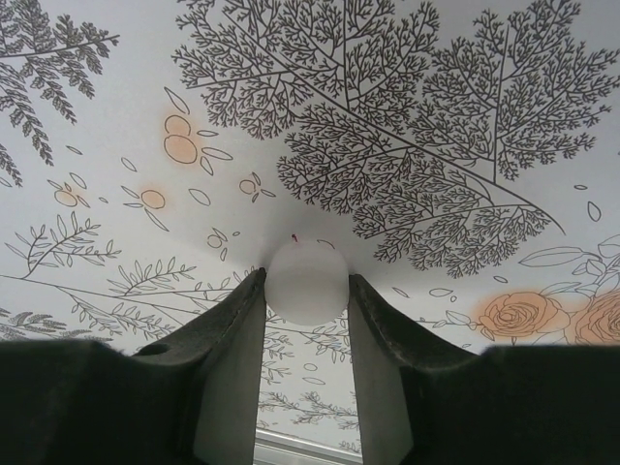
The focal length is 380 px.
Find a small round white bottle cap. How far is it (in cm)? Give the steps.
Pixel: (307, 281)
Edge pixels: (306, 240), (306, 325)
Size in pixels = 325 - 240 = 85 px
True size: about 3.2 cm
Depth = focal length * true size / size in pixels = 380 * 3.2 / 85 = 14.3 cm
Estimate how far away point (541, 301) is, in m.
0.15
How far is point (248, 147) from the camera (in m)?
0.12
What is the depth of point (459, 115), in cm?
10.9
